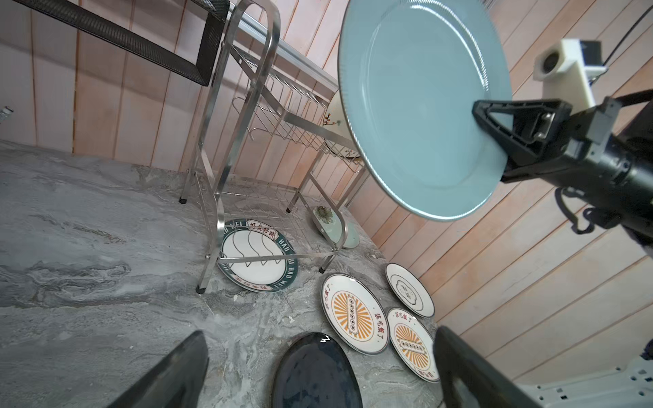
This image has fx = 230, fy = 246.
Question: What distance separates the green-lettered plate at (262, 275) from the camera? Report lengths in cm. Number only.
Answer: 49.9

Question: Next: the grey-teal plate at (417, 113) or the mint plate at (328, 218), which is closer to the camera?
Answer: grey-teal plate

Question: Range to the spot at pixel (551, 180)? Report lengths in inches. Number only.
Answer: 9.8

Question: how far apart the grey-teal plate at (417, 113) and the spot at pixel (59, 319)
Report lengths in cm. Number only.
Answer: 47.3

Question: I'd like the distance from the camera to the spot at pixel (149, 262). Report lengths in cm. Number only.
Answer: 39.5

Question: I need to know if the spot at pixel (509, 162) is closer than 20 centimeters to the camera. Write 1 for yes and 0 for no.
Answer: 0

